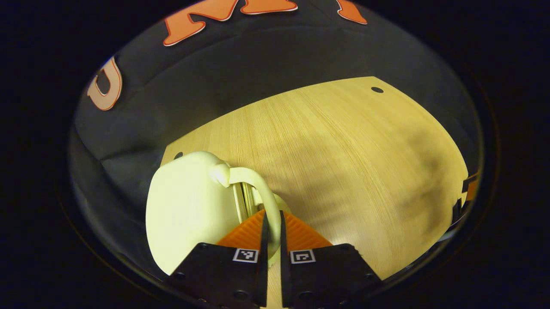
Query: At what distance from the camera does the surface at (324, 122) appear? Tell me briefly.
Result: The camera is separated from the surface at (324, 122) by 0.315 m.
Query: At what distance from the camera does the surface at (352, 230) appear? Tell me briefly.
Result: The camera is separated from the surface at (352, 230) by 0.167 m.
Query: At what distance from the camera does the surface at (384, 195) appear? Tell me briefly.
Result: The camera is separated from the surface at (384, 195) by 0.182 m.
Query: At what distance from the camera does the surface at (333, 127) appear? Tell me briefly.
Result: The camera is separated from the surface at (333, 127) by 0.301 m.
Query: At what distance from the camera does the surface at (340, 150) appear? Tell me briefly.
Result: The camera is separated from the surface at (340, 150) by 0.258 m.
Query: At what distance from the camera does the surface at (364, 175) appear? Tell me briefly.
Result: The camera is separated from the surface at (364, 175) by 0.216 m.
